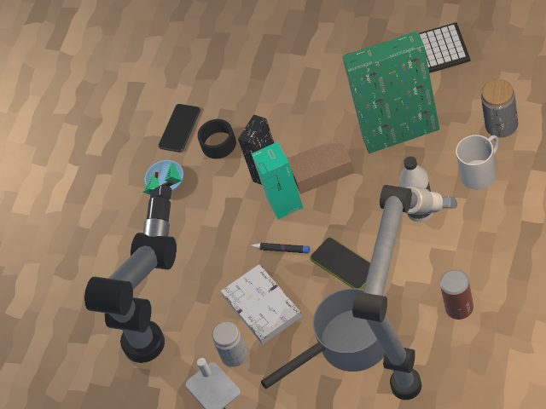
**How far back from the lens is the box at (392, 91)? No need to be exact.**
4.0m

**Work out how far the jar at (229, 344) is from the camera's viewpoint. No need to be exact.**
3.8m

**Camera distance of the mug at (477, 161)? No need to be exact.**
4.1m

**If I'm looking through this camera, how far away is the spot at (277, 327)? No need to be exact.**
3.9m

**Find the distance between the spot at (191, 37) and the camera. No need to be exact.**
4.5m

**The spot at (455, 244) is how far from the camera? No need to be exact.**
4.0m

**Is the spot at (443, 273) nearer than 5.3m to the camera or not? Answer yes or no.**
yes

